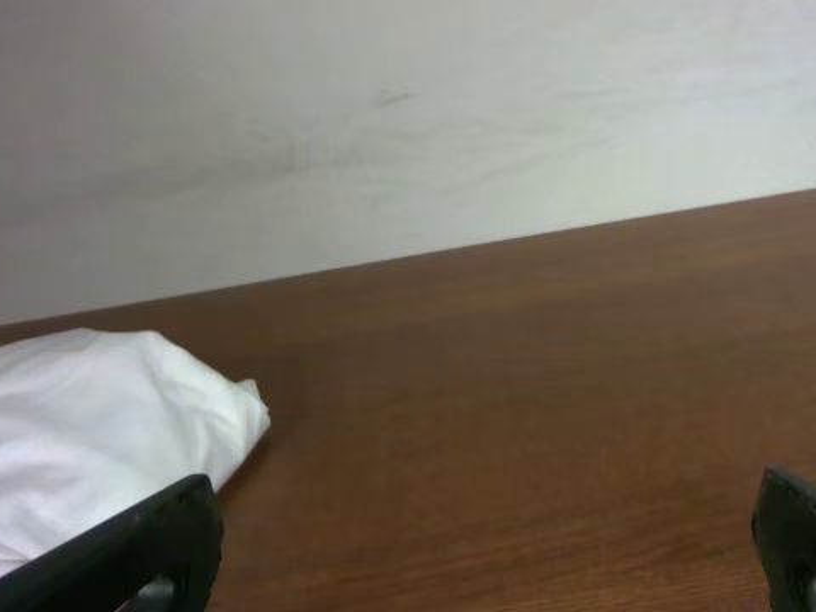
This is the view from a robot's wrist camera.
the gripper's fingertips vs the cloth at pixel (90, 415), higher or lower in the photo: lower
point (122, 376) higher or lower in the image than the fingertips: higher
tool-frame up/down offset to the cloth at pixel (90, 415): down 0.119 m
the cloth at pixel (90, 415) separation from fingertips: 0.311 m
